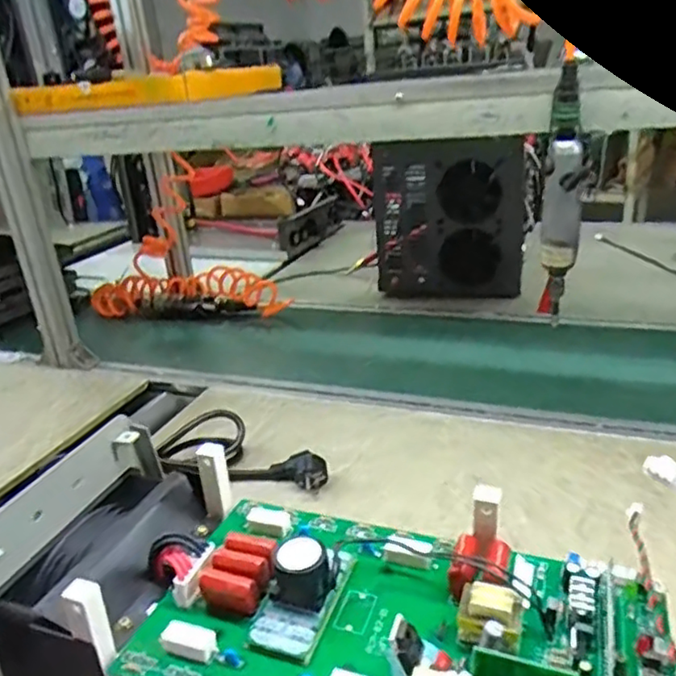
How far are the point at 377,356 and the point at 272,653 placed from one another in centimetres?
75.5

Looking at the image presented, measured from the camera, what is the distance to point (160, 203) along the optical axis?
128.9 centimetres

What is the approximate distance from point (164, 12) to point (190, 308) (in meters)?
0.62

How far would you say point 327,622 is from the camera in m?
0.30

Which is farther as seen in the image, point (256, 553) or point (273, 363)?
point (273, 363)

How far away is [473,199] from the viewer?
1.18 metres

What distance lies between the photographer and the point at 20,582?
1.072 ft

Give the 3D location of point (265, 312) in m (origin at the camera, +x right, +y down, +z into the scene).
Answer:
(-0.134, -0.047, 1.186)

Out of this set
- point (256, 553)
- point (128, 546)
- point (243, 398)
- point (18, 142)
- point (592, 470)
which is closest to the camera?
point (256, 553)

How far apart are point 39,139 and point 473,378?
732mm

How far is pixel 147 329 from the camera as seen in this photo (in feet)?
4.21

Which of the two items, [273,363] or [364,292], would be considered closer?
[273,363]

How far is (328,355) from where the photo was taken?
1055 millimetres

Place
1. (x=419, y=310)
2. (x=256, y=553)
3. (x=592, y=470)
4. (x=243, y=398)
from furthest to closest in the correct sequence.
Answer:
(x=419, y=310), (x=243, y=398), (x=592, y=470), (x=256, y=553)

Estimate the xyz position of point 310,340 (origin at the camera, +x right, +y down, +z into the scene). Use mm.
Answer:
(-48, 4, 1121)

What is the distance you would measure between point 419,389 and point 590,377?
0.797 ft

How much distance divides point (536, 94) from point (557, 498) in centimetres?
43.5

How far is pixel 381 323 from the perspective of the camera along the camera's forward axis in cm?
115.4

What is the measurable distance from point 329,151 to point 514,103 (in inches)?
50.43

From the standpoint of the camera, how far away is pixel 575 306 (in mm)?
1483

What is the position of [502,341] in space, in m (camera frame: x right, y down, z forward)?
(0.269, 0.006, 1.044)

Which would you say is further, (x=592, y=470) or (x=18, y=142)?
(x=18, y=142)

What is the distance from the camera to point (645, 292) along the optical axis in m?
1.46
